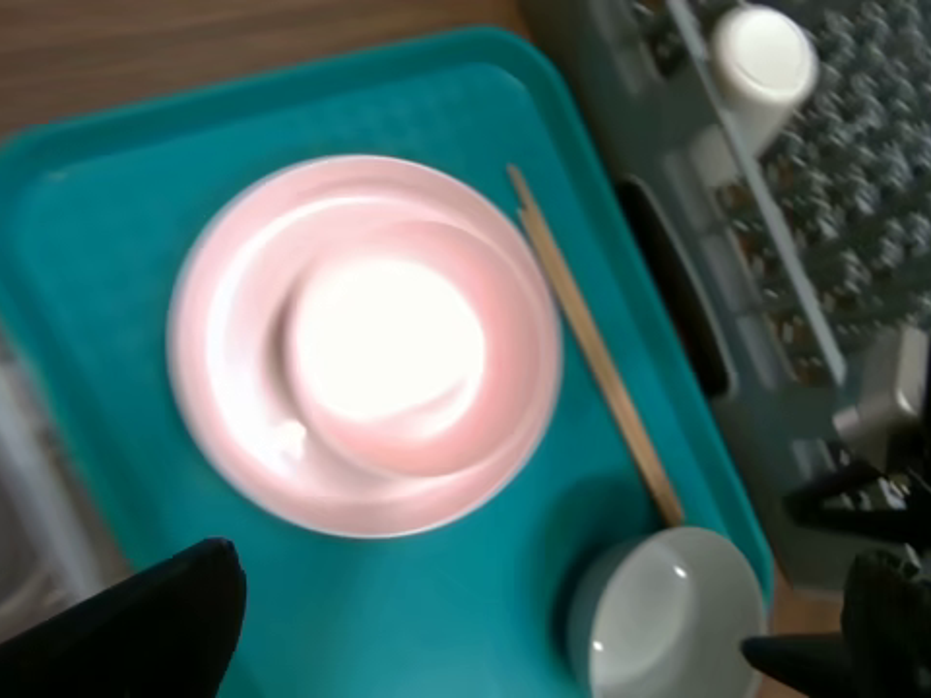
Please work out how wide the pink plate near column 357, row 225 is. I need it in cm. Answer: about 18.0 cm
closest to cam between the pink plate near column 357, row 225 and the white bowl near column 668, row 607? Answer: the pink plate
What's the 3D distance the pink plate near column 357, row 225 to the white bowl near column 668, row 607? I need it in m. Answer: about 0.287 m
